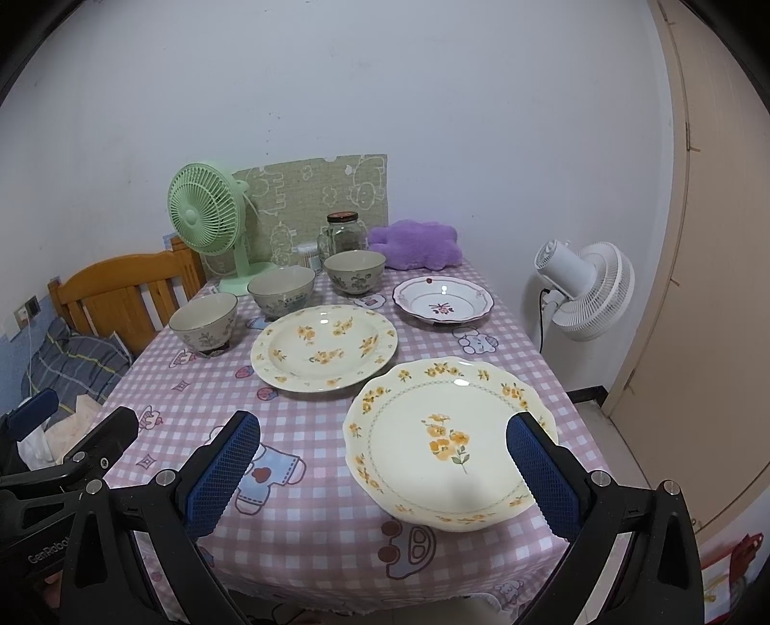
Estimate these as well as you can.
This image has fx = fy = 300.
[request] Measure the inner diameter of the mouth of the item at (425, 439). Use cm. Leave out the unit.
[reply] 19.7
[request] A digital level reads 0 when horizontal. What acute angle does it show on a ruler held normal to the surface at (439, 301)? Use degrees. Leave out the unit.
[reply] 86
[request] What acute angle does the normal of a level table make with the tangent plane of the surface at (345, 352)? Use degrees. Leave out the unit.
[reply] 85
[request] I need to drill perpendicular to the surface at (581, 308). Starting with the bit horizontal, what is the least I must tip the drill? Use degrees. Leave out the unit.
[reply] 28
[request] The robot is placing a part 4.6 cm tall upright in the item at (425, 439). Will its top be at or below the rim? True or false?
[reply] False.
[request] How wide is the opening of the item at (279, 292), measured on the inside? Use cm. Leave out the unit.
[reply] 11.6
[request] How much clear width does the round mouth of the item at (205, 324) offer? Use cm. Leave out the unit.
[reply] 11.5
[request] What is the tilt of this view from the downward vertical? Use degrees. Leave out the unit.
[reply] 61
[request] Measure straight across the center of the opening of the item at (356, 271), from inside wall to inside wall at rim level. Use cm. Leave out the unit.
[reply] 11.3
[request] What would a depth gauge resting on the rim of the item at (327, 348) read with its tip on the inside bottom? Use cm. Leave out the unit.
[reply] 2.8
